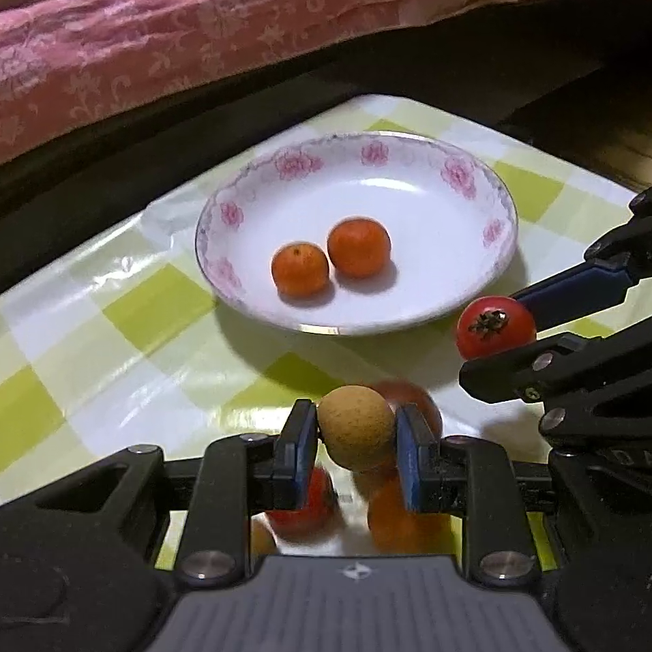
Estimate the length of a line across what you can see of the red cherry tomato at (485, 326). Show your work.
Physical size ≈ 2.7 cm
Edges: (455, 336), (529, 312)
Apparent size = sqrt((529 - 455)^2 + (336 - 312)^2) = 78 px
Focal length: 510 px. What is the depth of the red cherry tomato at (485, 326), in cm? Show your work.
Depth = focal length * physical size / apparent size = 510 * 2.7 / 78 = 17.7 cm
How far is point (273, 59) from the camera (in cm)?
38.0
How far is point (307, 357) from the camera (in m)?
0.25
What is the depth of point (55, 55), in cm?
26.7
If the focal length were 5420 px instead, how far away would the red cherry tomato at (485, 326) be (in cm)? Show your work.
Depth = focal length * physical size / apparent size = 5420 * 2.7 / 78 = 187.6 cm
